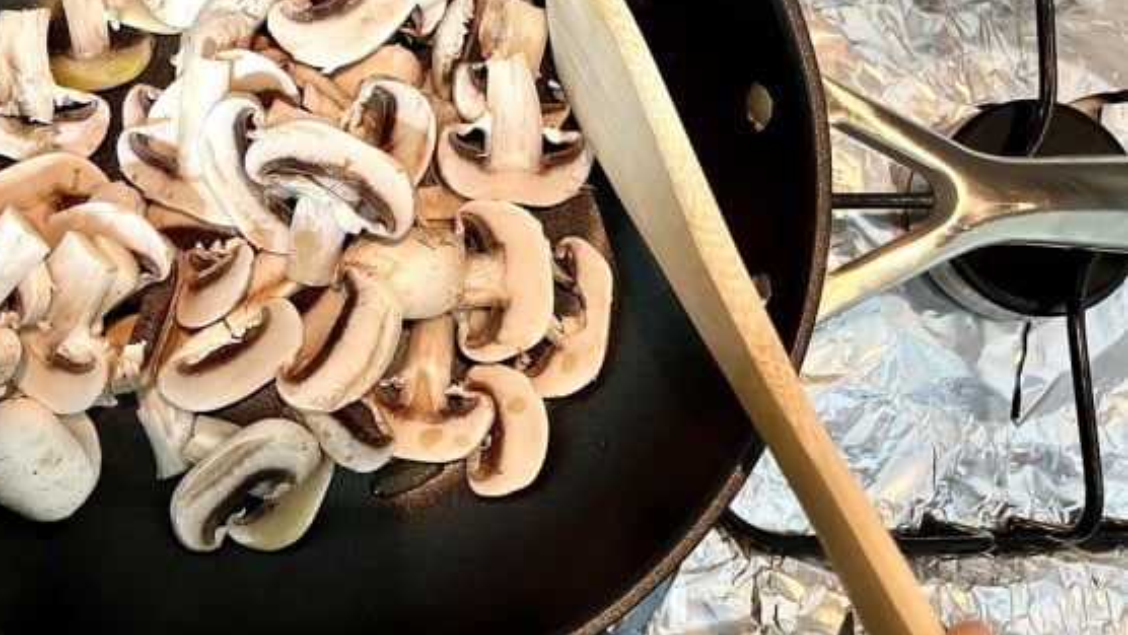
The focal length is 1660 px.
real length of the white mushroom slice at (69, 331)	5 centimeters
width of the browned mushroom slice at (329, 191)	5 centimeters
